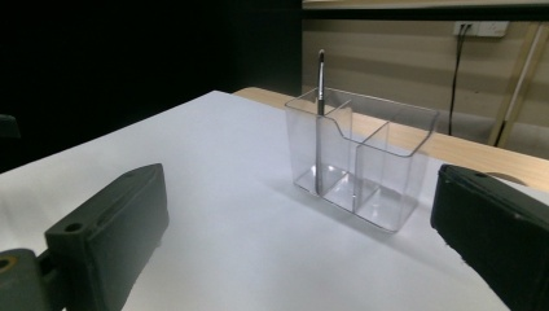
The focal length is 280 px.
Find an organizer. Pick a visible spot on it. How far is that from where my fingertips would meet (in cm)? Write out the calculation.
Where the fingertips would meet: at (296, 171), depth ≈ 11.2 cm
Organizer: at (358, 145), depth ≈ 23.5 cm
Forward = object depth − fingertip depth = 23.5 − 11.2 = 12.3 cm
Right of the fingertips ≈ 6.1 cm
Down from the fingertips ≈ -1.4 cm
Straight-line distance = √(forward² + right² + down²) = √(12.3² + 6.1² + (-1.4)²) = 13.8 cm
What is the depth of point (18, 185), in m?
0.396
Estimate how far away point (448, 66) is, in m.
1.220
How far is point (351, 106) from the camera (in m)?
0.288
